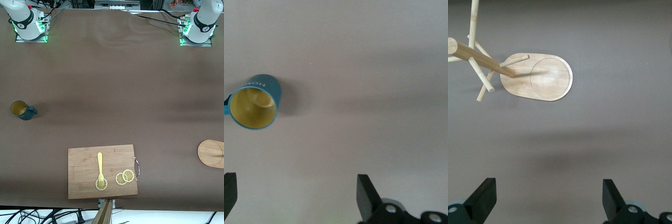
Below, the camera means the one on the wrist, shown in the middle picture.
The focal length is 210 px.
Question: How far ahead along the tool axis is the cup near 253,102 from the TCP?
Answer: Around 28.7 centimetres.

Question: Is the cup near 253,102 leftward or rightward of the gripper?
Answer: Left.

